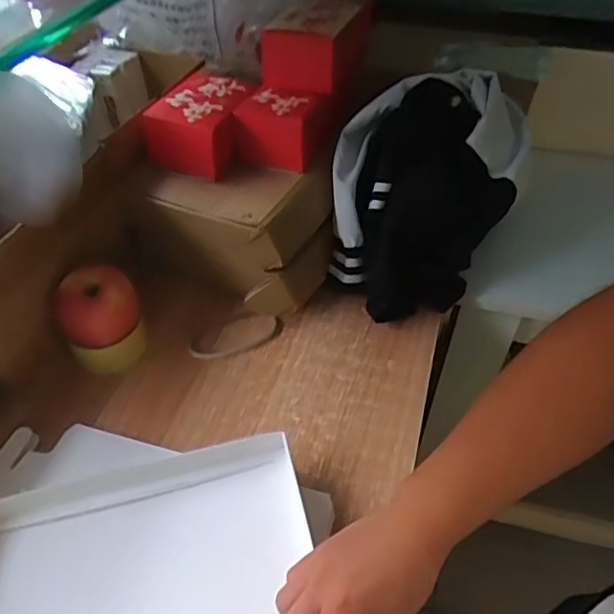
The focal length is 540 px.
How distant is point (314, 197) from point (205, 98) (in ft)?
0.547

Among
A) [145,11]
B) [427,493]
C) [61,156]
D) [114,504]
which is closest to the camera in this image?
[427,493]

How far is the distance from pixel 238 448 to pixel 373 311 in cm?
22.1

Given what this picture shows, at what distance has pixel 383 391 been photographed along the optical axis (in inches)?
23.03

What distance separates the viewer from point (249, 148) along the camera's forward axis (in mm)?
639

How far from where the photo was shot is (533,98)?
29.57 inches

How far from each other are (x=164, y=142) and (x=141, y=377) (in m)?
0.260

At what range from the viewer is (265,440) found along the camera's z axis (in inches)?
19.46

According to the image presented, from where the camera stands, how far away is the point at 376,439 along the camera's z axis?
21.38 inches

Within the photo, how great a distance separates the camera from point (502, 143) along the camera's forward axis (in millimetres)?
679

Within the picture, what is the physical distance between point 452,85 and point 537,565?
1040 millimetres

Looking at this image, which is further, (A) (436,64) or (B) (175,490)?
(A) (436,64)

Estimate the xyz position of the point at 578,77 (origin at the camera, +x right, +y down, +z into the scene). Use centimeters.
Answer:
(38.2, -32.2, 76.4)

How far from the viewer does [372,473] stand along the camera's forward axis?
1.703ft

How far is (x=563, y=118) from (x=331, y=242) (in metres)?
0.442

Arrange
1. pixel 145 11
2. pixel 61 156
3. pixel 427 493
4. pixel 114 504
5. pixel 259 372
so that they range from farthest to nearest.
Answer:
pixel 145 11
pixel 259 372
pixel 61 156
pixel 114 504
pixel 427 493

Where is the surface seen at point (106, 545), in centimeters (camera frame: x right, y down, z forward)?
(-16.8, 20.0, 45.5)

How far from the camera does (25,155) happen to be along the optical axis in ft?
1.868

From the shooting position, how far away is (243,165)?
2.151 ft

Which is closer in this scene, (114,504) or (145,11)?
(114,504)

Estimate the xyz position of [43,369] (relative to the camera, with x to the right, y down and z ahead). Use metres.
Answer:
(-0.272, 0.065, 0.560)

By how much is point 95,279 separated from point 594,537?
1092 millimetres

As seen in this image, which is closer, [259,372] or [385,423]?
[385,423]
